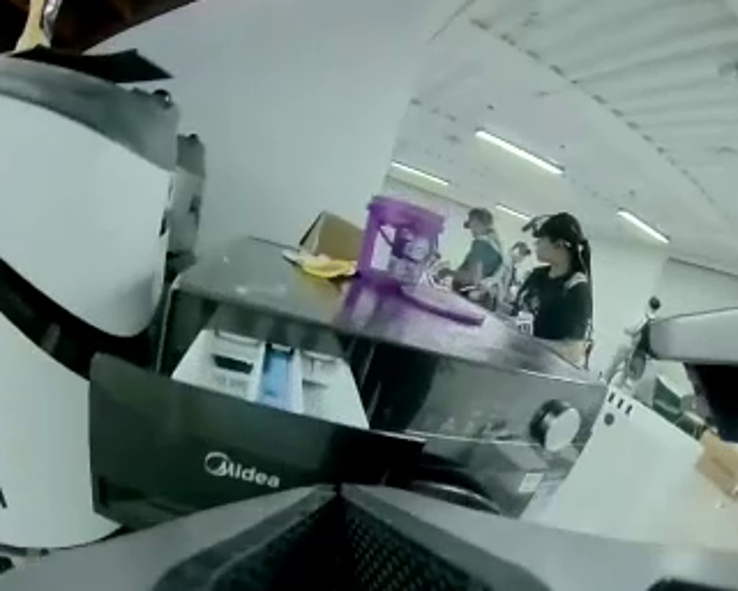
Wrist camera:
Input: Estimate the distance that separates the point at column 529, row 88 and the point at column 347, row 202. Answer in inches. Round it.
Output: 88
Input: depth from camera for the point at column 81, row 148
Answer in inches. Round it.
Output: 14
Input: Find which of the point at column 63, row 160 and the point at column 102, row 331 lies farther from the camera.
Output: point at column 102, row 331
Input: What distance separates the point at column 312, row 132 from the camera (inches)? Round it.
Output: 62
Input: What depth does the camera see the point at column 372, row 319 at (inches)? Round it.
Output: 16
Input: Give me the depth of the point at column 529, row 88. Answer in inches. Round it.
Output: 107
